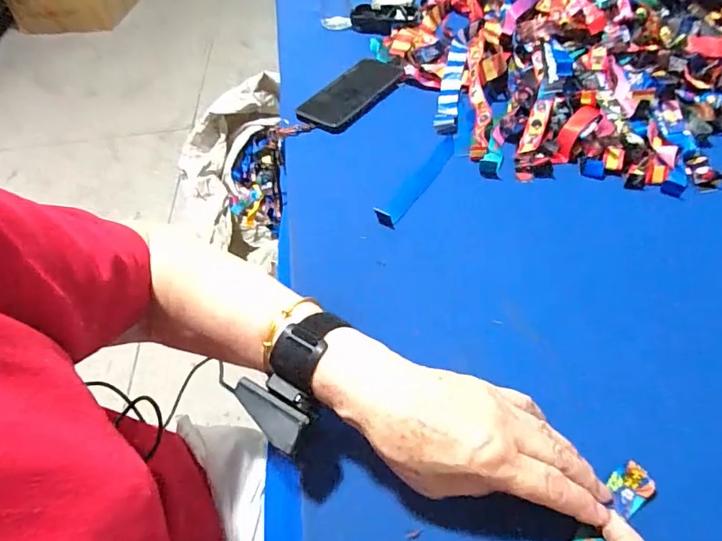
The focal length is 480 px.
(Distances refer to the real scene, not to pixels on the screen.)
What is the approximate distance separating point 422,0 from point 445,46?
204 millimetres

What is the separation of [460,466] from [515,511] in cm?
7.8

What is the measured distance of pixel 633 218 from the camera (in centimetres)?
53.7

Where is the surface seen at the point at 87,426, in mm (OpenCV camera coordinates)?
(-136, 77, 239)

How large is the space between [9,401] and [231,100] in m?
1.197

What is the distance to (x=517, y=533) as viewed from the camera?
0.321 m

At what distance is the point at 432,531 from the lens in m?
0.328

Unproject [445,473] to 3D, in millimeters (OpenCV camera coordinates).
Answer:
(52, 125, 297)

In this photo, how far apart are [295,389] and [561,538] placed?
0.202 meters

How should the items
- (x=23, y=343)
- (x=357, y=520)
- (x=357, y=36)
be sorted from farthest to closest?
(x=357, y=36), (x=357, y=520), (x=23, y=343)

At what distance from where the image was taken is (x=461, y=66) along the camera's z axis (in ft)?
2.220

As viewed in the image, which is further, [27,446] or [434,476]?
[434,476]

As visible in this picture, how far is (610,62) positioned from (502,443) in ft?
1.684

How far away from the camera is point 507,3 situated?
0.717 meters

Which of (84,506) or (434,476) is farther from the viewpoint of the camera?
(434,476)

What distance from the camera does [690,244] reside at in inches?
20.43

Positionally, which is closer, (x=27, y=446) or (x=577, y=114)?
(x=27, y=446)

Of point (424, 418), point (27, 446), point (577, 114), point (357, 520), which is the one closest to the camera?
point (27, 446)

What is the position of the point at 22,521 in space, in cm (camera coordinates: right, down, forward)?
(-13.8, 10.3, 19.7)

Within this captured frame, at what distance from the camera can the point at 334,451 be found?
0.366 meters

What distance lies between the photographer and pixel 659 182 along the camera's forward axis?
0.520 meters

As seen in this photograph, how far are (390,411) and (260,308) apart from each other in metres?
0.119

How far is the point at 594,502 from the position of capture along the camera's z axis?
0.310 metres
